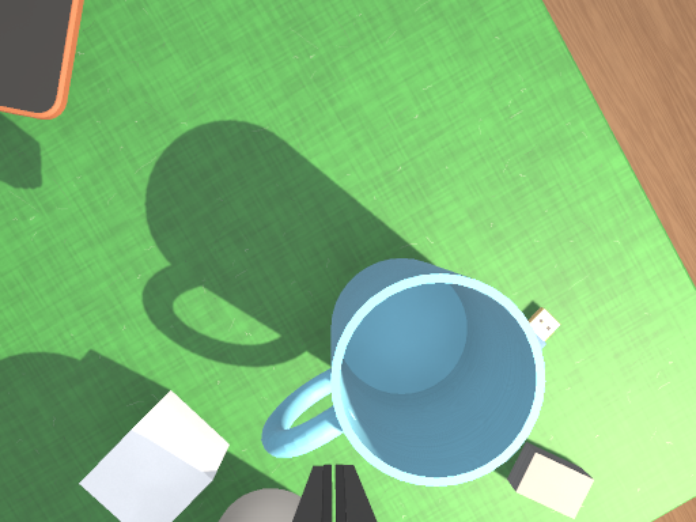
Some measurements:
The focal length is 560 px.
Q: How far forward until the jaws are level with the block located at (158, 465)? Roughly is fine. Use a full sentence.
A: Along where the gripper points, the separation between its tips and the block located at (158, 465) is 11cm.
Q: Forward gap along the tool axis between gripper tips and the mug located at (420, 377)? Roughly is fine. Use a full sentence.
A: In the gripper's forward direction, the gap from the tips to the mug located at (420, 377) measures 14cm.
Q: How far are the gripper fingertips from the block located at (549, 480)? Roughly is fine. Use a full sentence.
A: The block located at (549, 480) is located 18cm from the end effector's fingertips.
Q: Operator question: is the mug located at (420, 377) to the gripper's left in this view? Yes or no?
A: No
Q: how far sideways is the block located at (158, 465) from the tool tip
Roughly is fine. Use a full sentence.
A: The side-to-side move that centers the gripper on the block located at (158, 465) is 8cm to the left.
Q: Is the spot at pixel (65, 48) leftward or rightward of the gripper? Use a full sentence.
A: The side of the gripper that the spot at pixel (65, 48) is on is the left.
